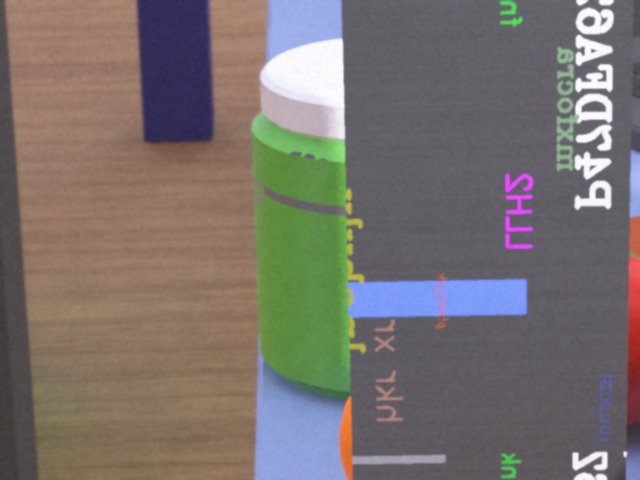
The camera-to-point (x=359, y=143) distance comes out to 0.655 m.
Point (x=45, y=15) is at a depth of 4.746 m.
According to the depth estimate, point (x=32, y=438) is 2.711 m from the camera.
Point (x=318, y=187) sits 0.861 m from the camera.
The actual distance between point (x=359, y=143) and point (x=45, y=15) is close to 4.141 m.
